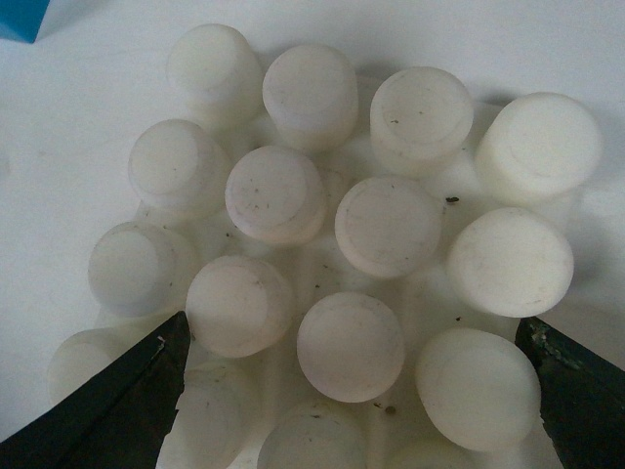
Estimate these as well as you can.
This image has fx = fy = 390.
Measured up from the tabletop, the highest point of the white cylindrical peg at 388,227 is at 27 millimetres.
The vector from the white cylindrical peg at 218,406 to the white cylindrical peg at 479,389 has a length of 60 millimetres.
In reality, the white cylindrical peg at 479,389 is 26 millimetres wide.
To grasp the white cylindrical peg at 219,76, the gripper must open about 23 millimetres.
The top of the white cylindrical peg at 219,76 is 27 millimetres above the tabletop.
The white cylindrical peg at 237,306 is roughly 26 millimetres across.
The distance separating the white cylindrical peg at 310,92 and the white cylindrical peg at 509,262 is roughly 63 millimetres.
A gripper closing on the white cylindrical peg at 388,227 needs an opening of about 25 millimetres.
